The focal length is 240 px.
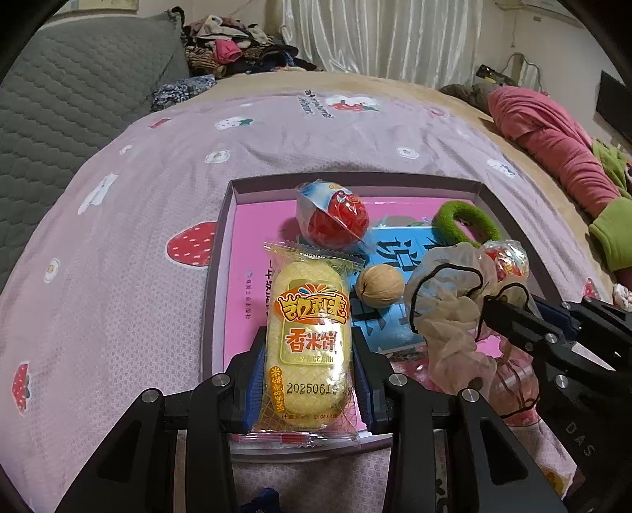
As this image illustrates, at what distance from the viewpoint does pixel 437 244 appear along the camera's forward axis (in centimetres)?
21.4

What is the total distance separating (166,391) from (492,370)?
193 millimetres

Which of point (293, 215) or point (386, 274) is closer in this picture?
point (386, 274)

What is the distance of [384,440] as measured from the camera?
104mm

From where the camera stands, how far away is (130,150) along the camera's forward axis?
33.4cm

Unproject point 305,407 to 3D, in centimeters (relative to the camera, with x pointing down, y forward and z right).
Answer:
(5.5, 8.7, -0.3)

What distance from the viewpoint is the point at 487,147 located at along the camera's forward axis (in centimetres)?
40.1

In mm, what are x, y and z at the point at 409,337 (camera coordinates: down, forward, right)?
(48, 159, 69)

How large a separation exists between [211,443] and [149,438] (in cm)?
2.0

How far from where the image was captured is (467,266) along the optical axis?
111 mm

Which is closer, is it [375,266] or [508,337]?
[508,337]

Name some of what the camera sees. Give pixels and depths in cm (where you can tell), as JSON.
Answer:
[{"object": "yellow rice cake packet", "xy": [308, 339], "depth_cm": 10.1}, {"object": "green ring", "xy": [466, 225]}, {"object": "strawberry-print bedspread", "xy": [119, 245], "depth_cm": 19.9}, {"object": "walnut", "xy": [380, 285], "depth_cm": 15.7}, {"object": "shallow box", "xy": [225, 253], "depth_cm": 18.8}]

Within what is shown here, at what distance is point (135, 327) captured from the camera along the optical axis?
0.15 meters

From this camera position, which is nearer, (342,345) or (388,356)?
(342,345)

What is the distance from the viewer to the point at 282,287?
0.387 ft

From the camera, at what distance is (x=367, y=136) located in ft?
1.12

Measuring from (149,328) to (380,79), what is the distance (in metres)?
1.41

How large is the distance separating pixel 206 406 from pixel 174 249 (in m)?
0.18
